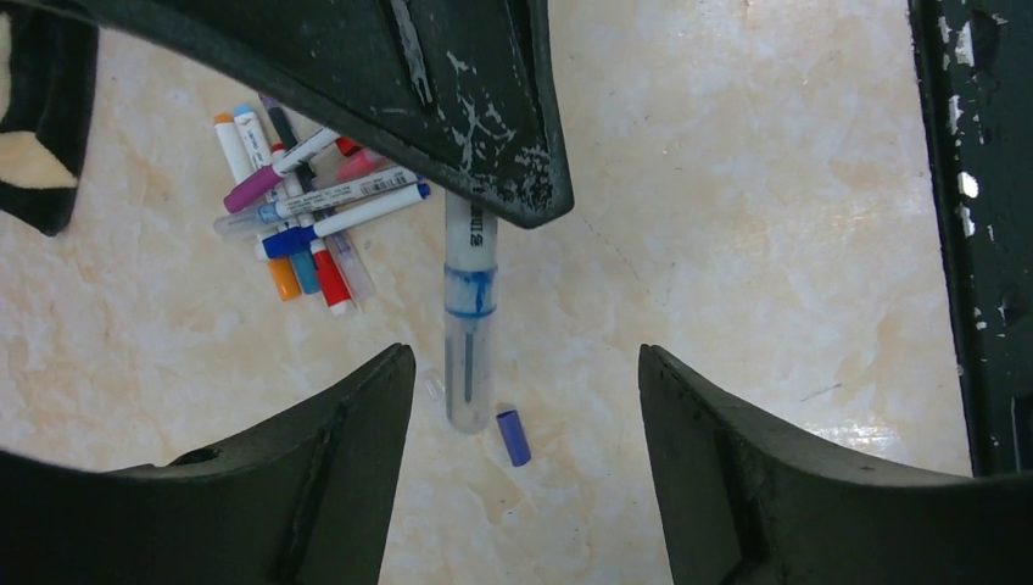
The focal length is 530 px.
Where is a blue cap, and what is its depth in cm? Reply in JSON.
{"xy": [507, 419], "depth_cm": 29.9}
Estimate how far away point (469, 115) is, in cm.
9.1
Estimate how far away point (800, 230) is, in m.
0.255
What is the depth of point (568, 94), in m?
0.276
